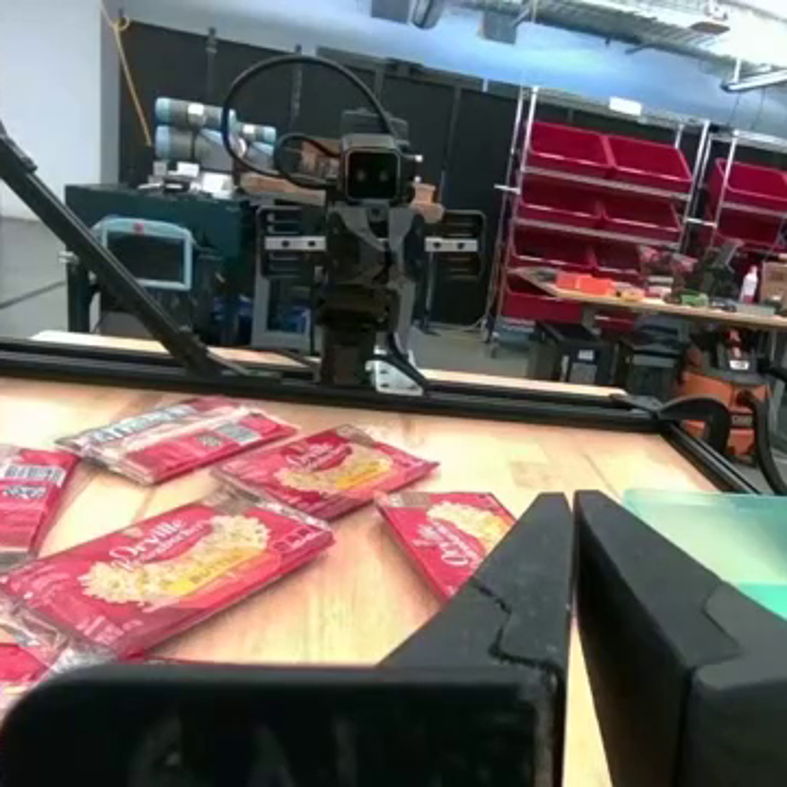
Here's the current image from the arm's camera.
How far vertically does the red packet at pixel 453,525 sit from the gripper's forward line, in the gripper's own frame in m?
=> 0.202 down
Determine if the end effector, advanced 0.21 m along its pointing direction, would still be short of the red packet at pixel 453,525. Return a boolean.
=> True
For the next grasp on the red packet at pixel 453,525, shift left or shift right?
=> left
